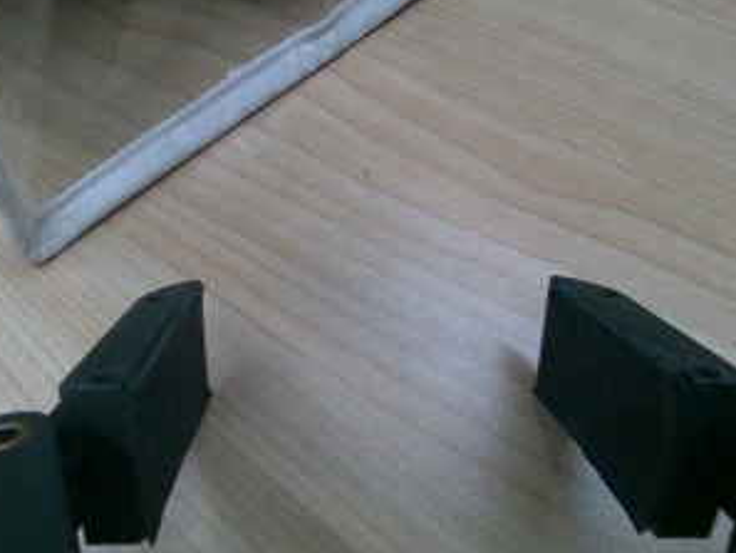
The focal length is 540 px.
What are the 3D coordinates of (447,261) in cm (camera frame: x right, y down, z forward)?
(1.8, -0.3, 12.4)

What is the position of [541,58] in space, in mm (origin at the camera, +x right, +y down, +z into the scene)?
(50, -64, 161)

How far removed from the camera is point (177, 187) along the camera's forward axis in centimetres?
13.1

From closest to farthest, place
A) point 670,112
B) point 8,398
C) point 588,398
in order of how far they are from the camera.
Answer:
point 588,398
point 8,398
point 670,112

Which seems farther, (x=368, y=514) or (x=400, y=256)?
(x=400, y=256)

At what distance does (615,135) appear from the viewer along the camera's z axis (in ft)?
0.479

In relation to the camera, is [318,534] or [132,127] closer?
[318,534]

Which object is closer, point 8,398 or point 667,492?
point 667,492

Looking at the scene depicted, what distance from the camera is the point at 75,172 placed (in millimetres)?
133

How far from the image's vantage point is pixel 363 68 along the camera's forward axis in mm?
156

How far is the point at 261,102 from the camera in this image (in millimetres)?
146

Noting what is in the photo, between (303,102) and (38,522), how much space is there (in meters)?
0.125

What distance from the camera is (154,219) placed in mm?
126

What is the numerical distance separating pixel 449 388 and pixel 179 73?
117 millimetres

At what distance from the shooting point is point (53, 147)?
5.38 inches

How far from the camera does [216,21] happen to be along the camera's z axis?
0.166 m

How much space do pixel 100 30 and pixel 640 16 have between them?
0.169m

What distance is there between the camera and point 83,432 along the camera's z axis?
0.060 m

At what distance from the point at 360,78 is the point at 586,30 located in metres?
0.072

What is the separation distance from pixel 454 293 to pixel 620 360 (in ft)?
0.159

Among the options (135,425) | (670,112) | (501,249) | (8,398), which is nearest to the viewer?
(135,425)

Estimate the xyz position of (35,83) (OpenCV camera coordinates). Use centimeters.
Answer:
(-9.7, -5.6, 14.9)

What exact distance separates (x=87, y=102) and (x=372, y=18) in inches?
3.44
